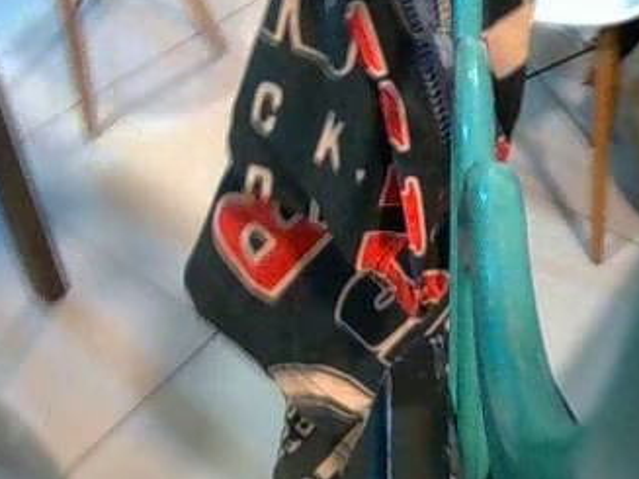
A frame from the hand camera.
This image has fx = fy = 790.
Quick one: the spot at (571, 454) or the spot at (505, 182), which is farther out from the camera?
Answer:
The spot at (505, 182)
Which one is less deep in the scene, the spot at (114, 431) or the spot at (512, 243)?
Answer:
The spot at (512, 243)
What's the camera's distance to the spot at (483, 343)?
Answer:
0.081 m
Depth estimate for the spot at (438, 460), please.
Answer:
0.078 m
